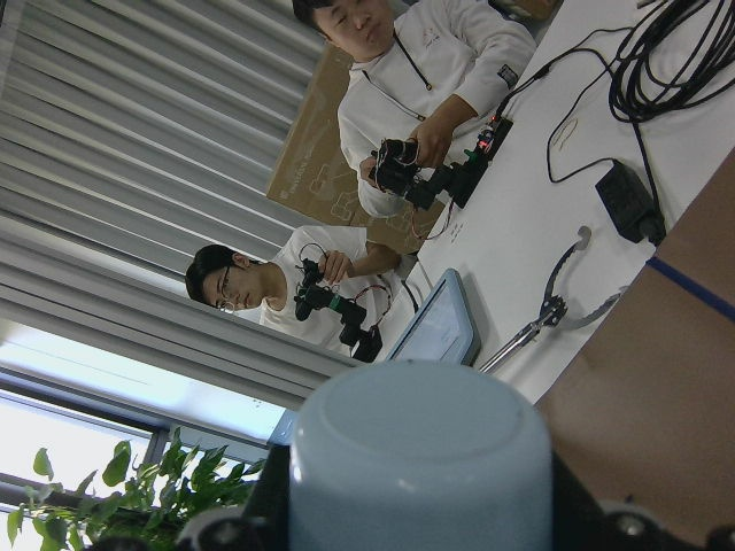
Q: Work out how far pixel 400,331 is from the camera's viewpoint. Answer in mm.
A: 1176 mm
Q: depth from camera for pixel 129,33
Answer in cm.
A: 295.5 cm
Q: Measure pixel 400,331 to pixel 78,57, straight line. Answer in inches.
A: 112.1 in
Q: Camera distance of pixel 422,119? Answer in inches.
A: 55.0 in
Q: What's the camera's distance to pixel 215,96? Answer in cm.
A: 313.5 cm
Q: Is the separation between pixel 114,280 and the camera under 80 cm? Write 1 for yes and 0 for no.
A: 1
